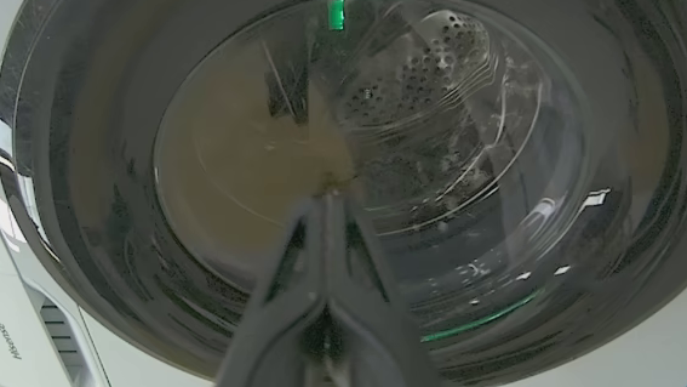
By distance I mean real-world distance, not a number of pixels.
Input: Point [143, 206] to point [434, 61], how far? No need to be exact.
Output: 0.23 metres
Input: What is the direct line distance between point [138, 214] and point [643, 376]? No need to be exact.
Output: 0.51 metres
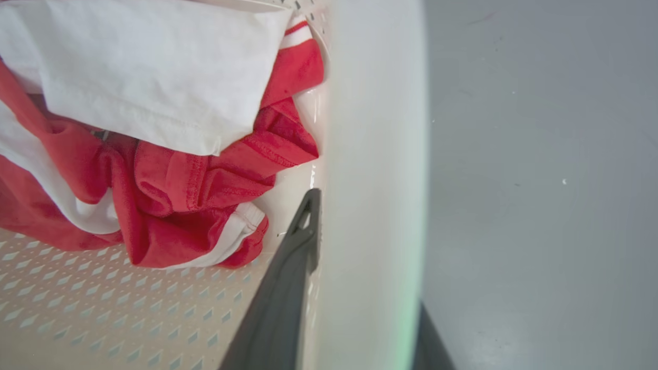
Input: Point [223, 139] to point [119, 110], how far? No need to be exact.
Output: 0.06 metres
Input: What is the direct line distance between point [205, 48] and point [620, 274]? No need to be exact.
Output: 0.34 metres
